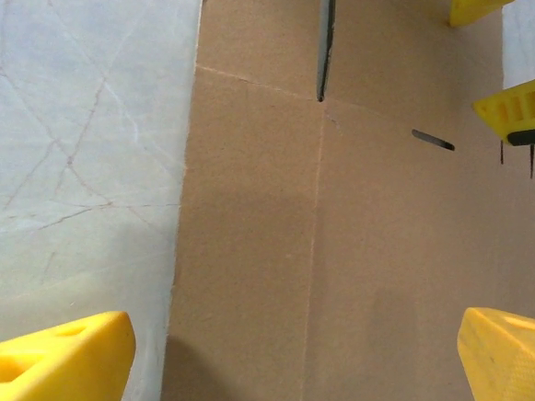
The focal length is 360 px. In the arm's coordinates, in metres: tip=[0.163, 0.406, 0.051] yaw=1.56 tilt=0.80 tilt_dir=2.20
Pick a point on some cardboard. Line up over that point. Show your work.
Cardboard: at (341, 238)
Spot straight below the gripper: (225, 297)
Error right in the image ~ 0.055 m
Error up in the image ~ 0.016 m
Image right, in the arm's axes = (cos(yaw), sin(yaw)) = (cos(1.56), sin(1.56)) = (0.011, 1.000)
Image up, in the arm's axes = (-sin(yaw), cos(yaw)) = (-1.000, 0.011)
Move = error right * image right + error up * image up = 0.055 * (0.011, 1.000) + 0.016 * (-1.000, 0.011) = (-0.015, 0.055) m
Goal = tip + move = (0.163, 0.406) + (-0.015, 0.055) = (0.148, 0.461) m
Length of the move = sqrt((-0.015)**2 + 0.055**2) = 0.057 m
Lined up before moving (within 0.02 m)? 0.057 >= 0.02, so no
